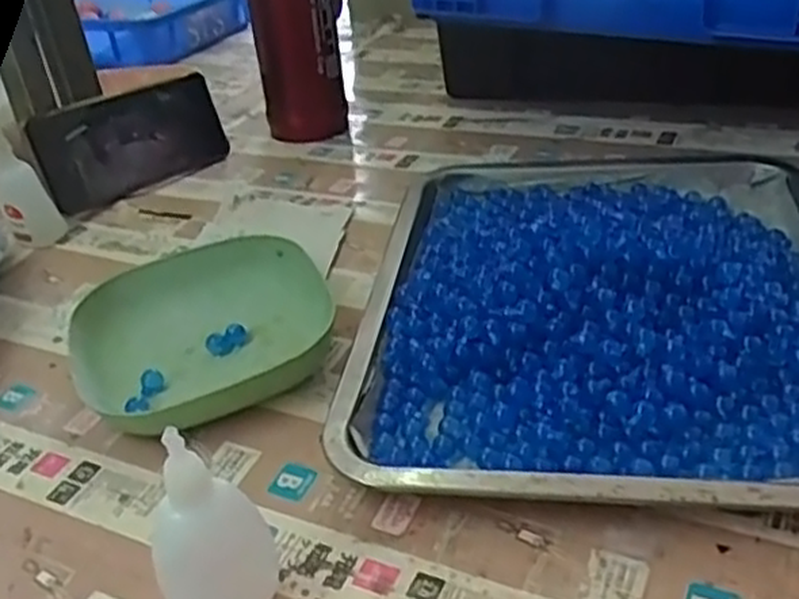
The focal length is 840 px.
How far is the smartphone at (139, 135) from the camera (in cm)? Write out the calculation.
Edges: (40, 171), (214, 105)
True size parallel to the image plane ≈ 15.3 cm
Size in the image = √((214 − 40)² + (171 − 105)²) = 186 px
Distance = focal length × true size ÷ size in the image = 840 × 15.3 ÷ 186 = 69.1 cm
